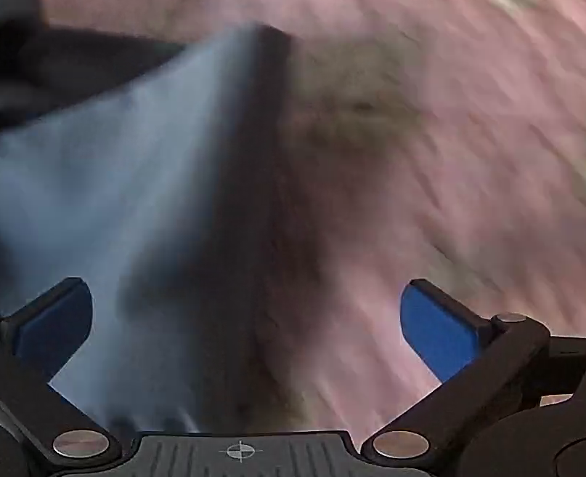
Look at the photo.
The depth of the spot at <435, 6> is 7.5 inches.
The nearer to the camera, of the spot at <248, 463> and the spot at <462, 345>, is the spot at <248, 463>.
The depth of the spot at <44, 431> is 2.4 inches.
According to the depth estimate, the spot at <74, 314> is 4.6 inches from the camera.
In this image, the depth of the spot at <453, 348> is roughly 4.2 inches.
